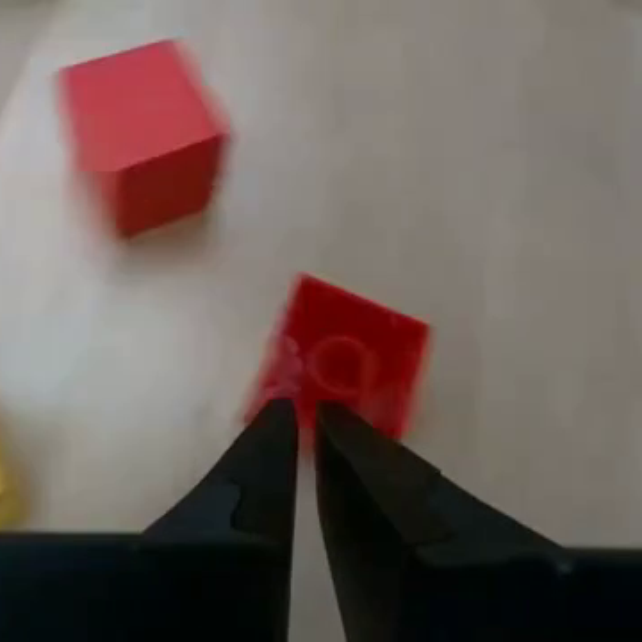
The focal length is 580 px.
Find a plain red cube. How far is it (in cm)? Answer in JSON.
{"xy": [145, 122], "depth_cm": 12.6}
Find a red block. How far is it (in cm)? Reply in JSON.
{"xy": [346, 346], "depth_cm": 12.4}
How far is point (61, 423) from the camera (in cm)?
13.0
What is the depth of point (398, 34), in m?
0.190
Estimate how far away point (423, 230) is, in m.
0.164
